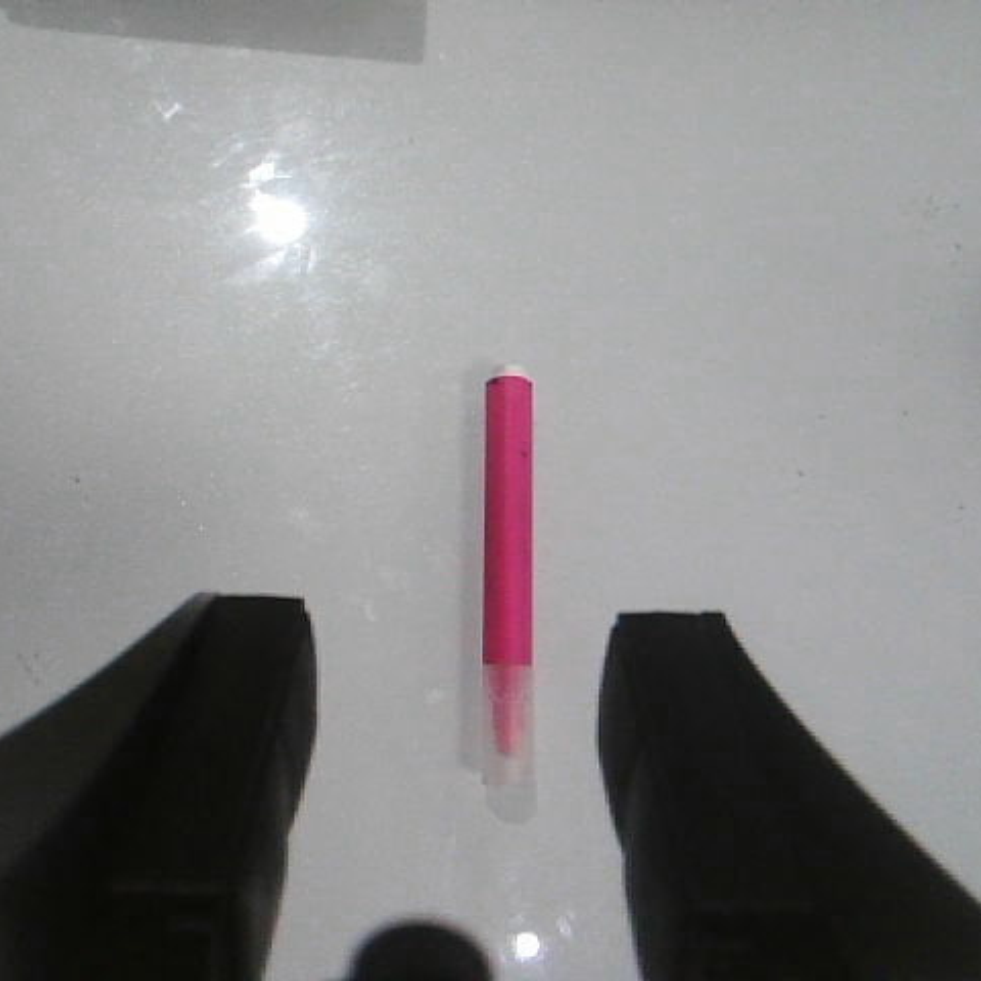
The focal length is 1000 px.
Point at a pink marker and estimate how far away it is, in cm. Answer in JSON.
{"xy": [505, 632], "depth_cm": 30.7}
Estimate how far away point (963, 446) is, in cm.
34.4
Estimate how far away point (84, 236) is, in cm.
34.5
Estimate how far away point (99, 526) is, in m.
0.321
